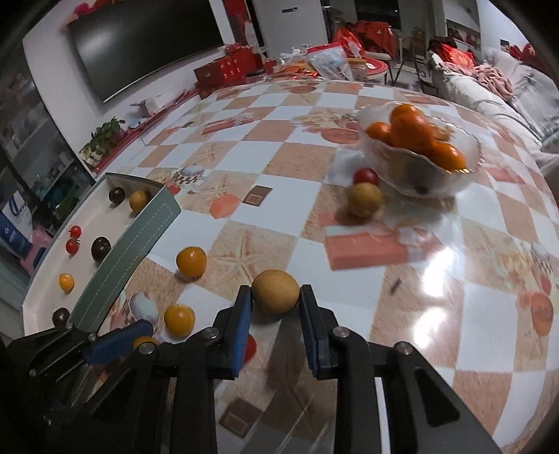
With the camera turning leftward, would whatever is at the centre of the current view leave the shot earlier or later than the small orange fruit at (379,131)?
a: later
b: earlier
a
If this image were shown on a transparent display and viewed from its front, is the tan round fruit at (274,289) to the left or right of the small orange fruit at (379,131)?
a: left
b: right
a
